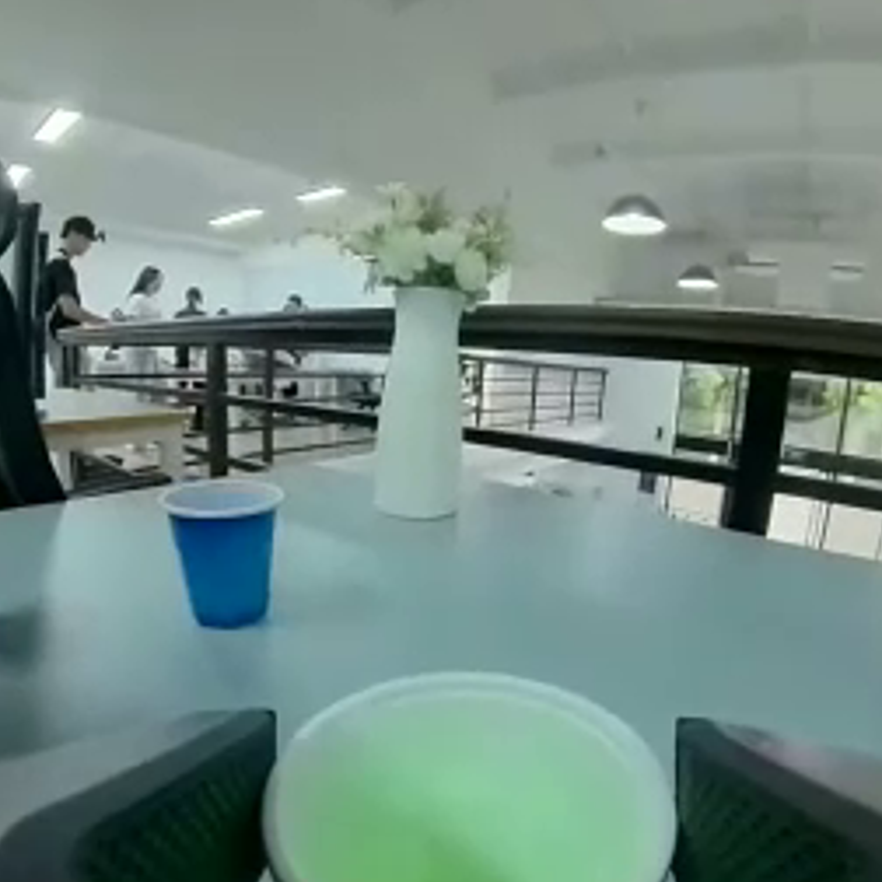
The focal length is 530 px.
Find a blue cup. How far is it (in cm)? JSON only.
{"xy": [222, 551], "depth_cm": 27.9}
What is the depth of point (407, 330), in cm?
53.6
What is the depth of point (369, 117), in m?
3.366
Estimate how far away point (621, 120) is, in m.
4.228
